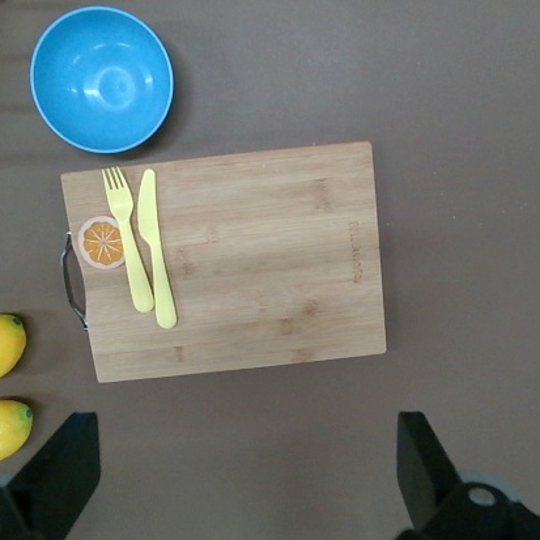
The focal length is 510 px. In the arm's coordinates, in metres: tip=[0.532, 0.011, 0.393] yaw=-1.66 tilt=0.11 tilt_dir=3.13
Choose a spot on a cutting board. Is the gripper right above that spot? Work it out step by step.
Cutting board: pixel (270, 233)
Going straight down, the gripper lands at: (268, 218)
Error right in the image ≈ 0.001 m
Error up in the image ≈ -0.016 m
Image right, in the arm's axes = (cos(yaw), sin(yaw)) = (cos(-1.66), sin(-1.66)) = (-0.089, -0.996)
Image up, in the arm's axes = (-sin(yaw), cos(yaw)) = (0.996, -0.089)
Move = error right × image right + error up × image up = 0.001 × (-0.089, -0.996) + (-0.016) × (0.996, -0.089) = (-0.016, 0.000) m
Target = tip + move = (0.532, 0.011) + (-0.016, 0.000) = (0.516, 0.011) m
Distance to move = √((-0.016)² + 0.000²) = 0.016 m
Lined up (within 0.02 m)? 0.016 < 0.02, so yes
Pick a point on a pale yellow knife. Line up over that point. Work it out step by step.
Pale yellow knife: pixel (148, 205)
Going straight down, the gripper lands at: (268, 218)
Error right in the image ≈ -0.126 m
Error up in the image ≈ 0.017 m
Image right, in the arm's axes = (cos(yaw), sin(yaw)) = (cos(-1.66), sin(-1.66)) = (-0.089, -0.996)
Image up, in the arm's axes = (-sin(yaw), cos(yaw)) = (0.996, -0.089)
Move = error right × image right + error up × image up = -0.126 × (-0.089, -0.996) + 0.017 × (0.996, -0.089) = (0.028, 0.124) m
Target = tip + move = (0.532, 0.011) + (0.028, 0.124) = (0.560, 0.135) m
Distance to move = √(0.028² + 0.124²) = 0.127 m
Lined up before moving (within 0.02 m)? 0.127 ≥ 0.02, so no
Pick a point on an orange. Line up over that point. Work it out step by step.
Orange: pixel (101, 246)
Going straight down, the gripper lands at: (268, 218)
Error right in the image ≈ -0.178 m
Error up in the image ≈ -0.025 m
Image right, in the arm's axes = (cos(yaw), sin(yaw)) = (cos(-1.66), sin(-1.66)) = (-0.089, -0.996)
Image up, in the arm's axes = (-sin(yaw), cos(yaw)) = (0.996, -0.089)
Move = error right × image right + error up × image up = -0.178 × (-0.089, -0.996) + (-0.025) × (0.996, -0.089) = (-0.009, 0.180) m
Target = tip + move = (0.532, 0.011) + (-0.009, 0.180) = (0.523, 0.191) m
Distance to move = √((-0.009)² + 0.180²) = 0.180 m
Lined up before moving (within 0.02 m)? 0.180 ≥ 0.02, so no
